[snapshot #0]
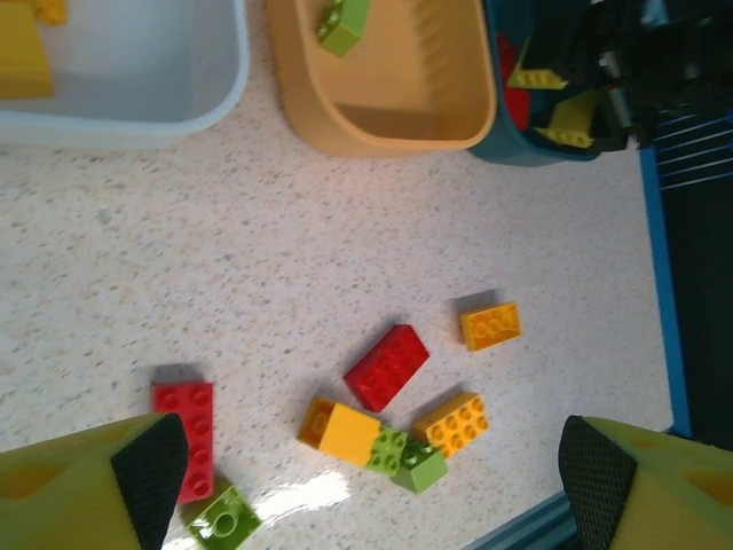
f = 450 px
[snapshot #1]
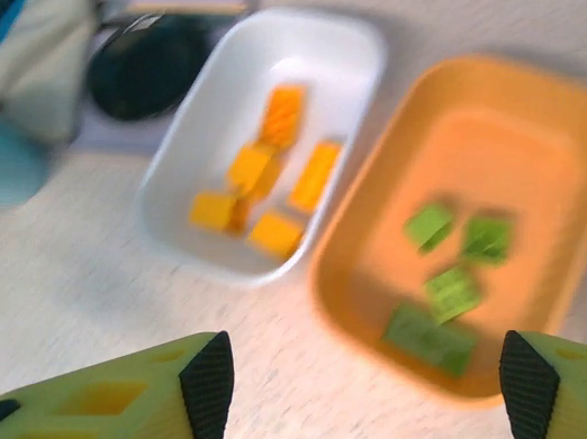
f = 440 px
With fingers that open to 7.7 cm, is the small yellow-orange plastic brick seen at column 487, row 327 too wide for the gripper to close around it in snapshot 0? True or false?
False
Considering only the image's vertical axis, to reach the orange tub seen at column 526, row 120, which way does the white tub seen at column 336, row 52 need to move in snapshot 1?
Down
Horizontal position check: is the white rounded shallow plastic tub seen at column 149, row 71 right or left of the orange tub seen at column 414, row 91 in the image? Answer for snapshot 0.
Left
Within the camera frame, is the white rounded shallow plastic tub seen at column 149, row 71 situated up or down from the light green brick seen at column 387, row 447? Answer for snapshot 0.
Up
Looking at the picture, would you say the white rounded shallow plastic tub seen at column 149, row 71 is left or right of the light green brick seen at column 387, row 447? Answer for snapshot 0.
Left
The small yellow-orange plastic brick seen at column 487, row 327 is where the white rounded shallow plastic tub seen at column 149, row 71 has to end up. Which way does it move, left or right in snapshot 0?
Right
